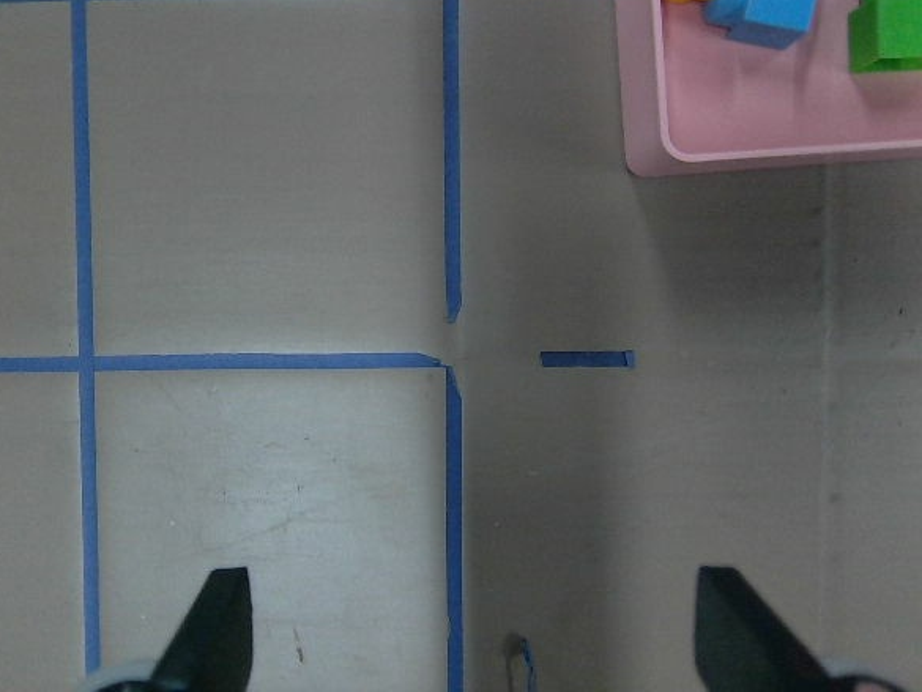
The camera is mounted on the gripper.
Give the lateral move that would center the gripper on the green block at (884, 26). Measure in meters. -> 0.262 m right
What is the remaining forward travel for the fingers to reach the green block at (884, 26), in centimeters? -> 29.0 cm
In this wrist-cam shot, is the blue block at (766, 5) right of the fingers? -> Yes
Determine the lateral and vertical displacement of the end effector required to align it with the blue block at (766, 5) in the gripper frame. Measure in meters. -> 0.190 m right / 0.211 m up
